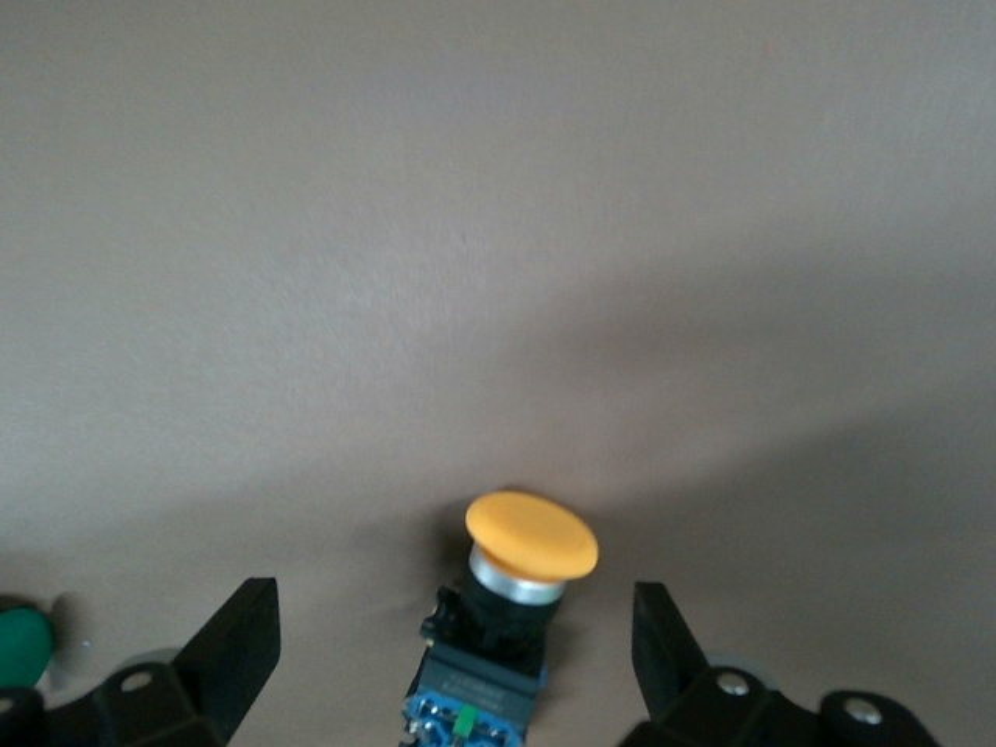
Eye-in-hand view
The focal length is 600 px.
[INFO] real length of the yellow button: 39 mm
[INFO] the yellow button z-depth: 166 mm
